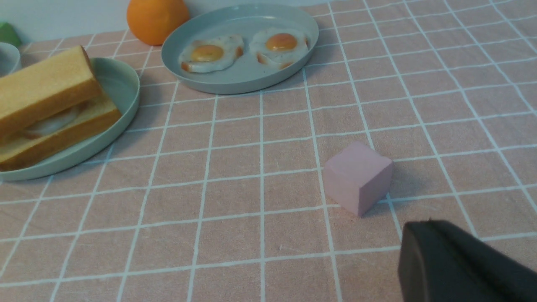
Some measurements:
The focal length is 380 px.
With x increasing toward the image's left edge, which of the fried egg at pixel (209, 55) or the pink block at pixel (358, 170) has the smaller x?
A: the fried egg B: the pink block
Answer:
B
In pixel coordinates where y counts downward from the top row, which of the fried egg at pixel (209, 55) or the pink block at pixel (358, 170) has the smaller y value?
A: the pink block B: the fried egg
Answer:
B
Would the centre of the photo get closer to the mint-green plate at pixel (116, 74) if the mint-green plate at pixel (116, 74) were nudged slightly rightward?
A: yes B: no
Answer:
A
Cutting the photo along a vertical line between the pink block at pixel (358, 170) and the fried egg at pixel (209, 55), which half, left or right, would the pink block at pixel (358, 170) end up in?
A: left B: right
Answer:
B
